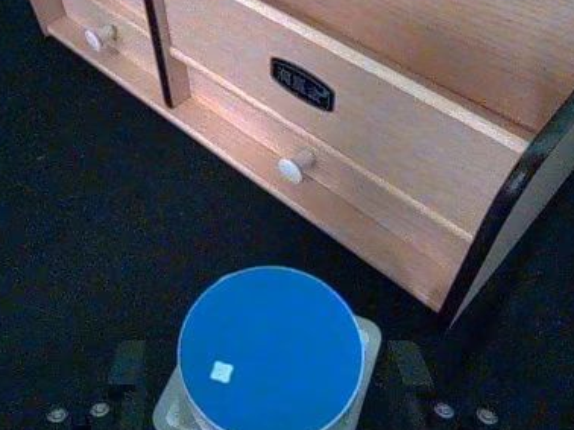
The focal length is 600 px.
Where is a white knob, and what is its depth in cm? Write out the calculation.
Pixel: (295, 166)
Endpoints: (282, 175), (315, 159)
Size in the image = √((315 - 282)² + (175 - 159)²) = 37 px
True size ≈ 1.5 cm
Depth = focal length · true size / size in the image = 600 · 1.5 / 37 = 24.3 cm
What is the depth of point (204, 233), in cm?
26.4
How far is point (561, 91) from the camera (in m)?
0.211
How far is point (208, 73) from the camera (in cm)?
26.4
